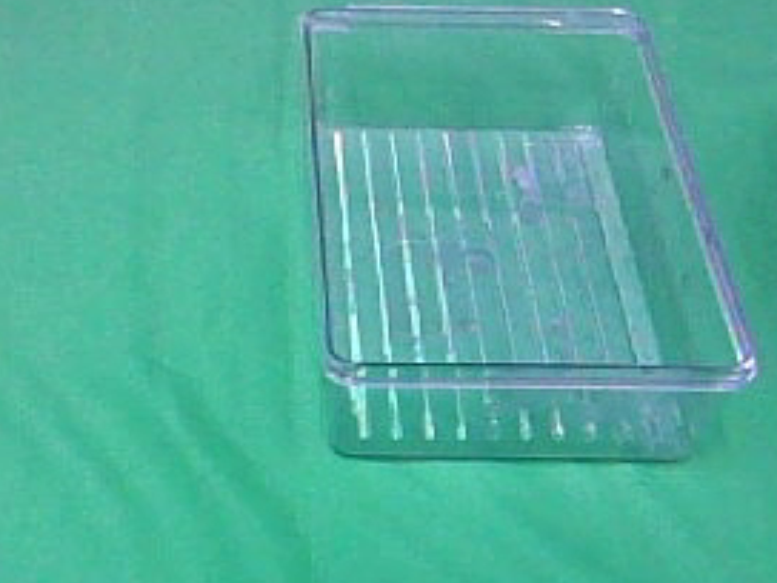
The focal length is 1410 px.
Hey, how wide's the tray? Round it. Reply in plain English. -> Around 14 cm, I'd say.
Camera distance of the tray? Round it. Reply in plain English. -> The tray sits about 54 cm away.
